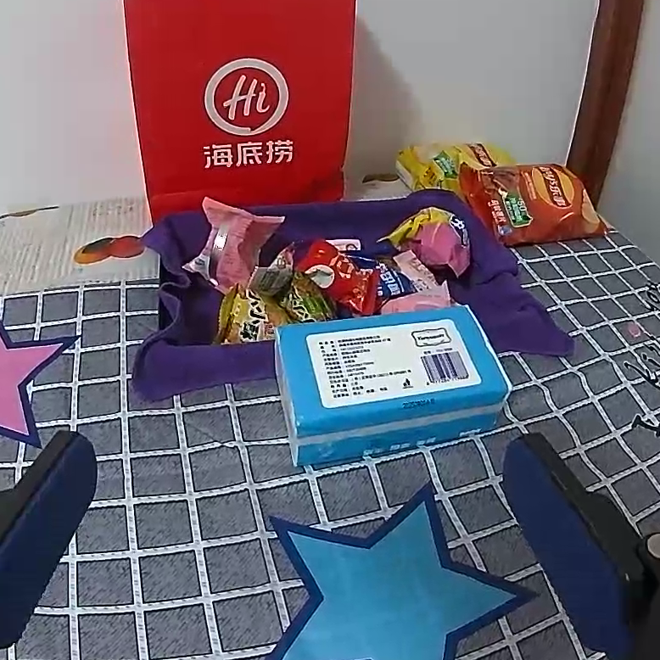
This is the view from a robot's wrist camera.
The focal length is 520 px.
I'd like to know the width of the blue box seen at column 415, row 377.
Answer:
roughly 10.0 centimeters
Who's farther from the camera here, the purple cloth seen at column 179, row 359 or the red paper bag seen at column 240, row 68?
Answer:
the red paper bag
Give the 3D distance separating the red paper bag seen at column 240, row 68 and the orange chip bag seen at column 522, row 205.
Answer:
roughly 35.5 centimeters
